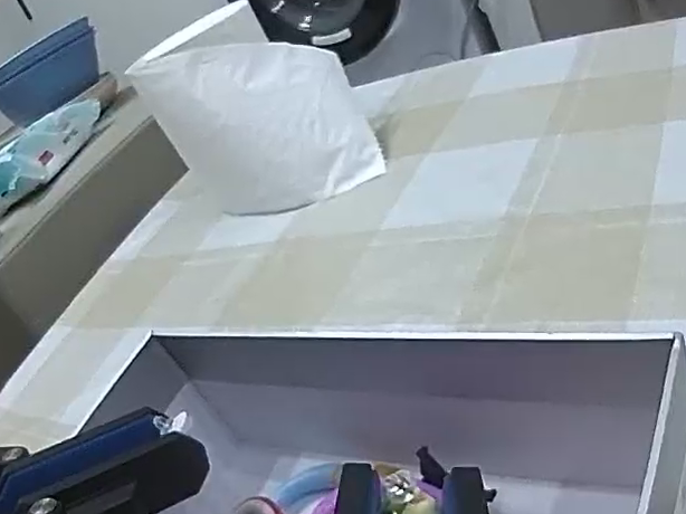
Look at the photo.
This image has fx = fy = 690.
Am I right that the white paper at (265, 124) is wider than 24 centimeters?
no
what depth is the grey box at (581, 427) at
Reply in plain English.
Looks like 17.3 centimeters.
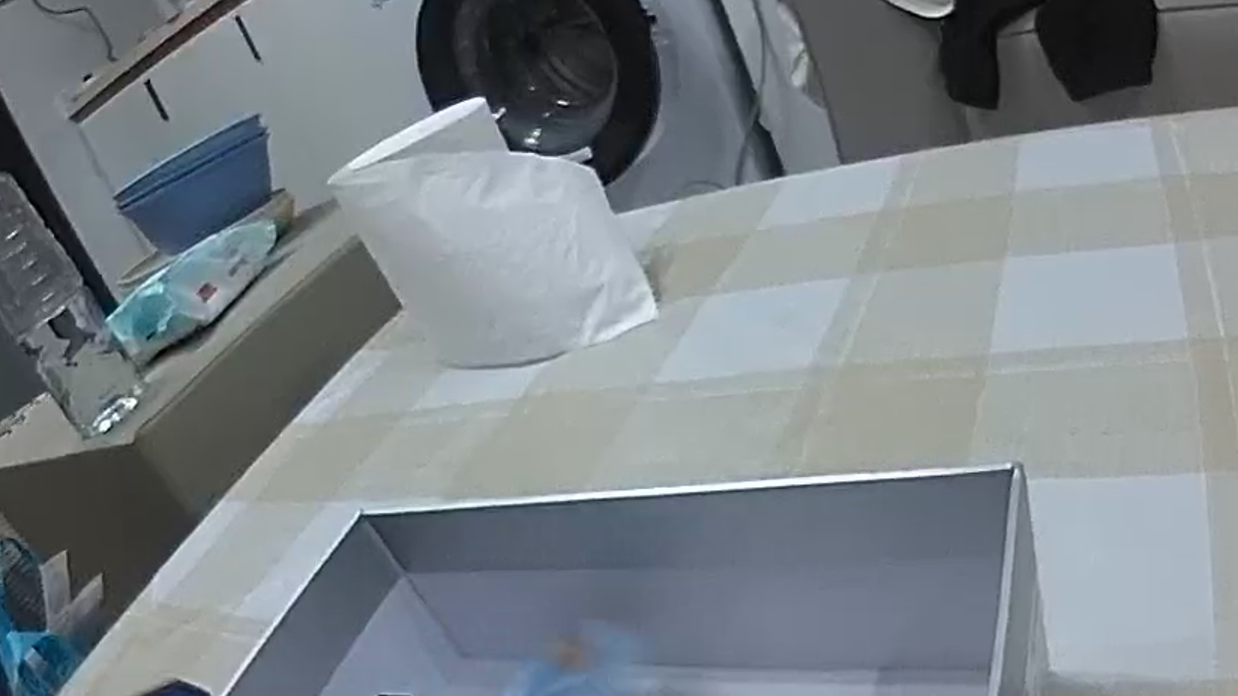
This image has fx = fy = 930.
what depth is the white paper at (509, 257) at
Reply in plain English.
Looks like 44.7 centimeters.
